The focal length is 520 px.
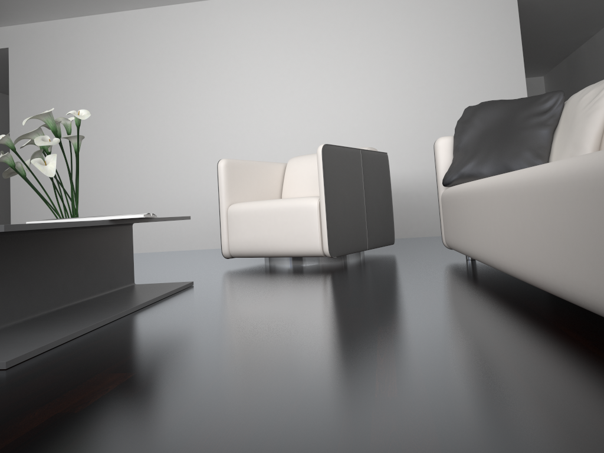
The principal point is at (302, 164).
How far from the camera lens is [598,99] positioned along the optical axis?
2189 millimetres

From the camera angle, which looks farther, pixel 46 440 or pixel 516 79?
pixel 516 79

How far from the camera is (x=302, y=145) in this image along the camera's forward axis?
16.4 feet

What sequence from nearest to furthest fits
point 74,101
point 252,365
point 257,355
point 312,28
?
point 252,365 → point 257,355 → point 312,28 → point 74,101

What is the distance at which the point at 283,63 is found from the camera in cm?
510

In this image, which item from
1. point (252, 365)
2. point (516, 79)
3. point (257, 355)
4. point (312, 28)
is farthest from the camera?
point (312, 28)

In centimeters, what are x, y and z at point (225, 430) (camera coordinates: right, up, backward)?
(-11, -38, -74)

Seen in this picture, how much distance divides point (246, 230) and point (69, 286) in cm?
125

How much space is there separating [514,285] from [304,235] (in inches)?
48.9

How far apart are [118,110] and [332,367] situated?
4845mm

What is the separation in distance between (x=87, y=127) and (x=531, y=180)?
4.96 metres

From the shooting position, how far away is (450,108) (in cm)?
481

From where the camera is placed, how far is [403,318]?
4.54 ft

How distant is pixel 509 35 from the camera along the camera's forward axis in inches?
188

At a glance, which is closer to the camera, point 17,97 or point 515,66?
point 515,66

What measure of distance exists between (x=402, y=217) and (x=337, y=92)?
1336 mm

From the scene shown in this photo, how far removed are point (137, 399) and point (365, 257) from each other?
238 centimetres

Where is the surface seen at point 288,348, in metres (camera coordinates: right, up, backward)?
(-0.03, -0.41, -1.15)

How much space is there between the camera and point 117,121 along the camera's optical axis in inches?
209

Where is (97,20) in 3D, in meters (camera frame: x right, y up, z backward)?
(-2.15, 1.51, -5.45)

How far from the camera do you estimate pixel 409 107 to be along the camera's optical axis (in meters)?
4.87

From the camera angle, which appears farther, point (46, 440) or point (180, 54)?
point (180, 54)

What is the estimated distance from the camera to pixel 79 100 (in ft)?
17.7
